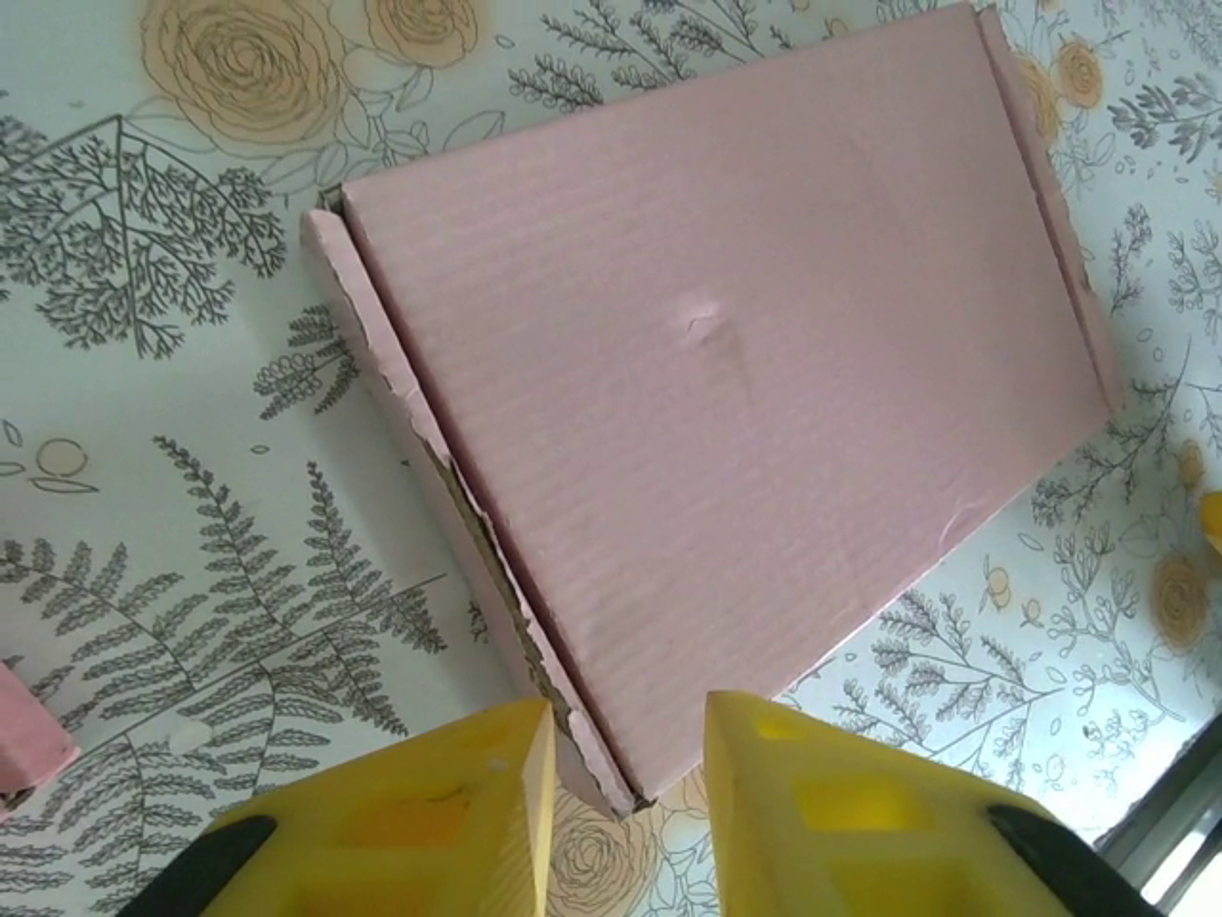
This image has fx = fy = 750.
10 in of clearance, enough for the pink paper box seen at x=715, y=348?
yes
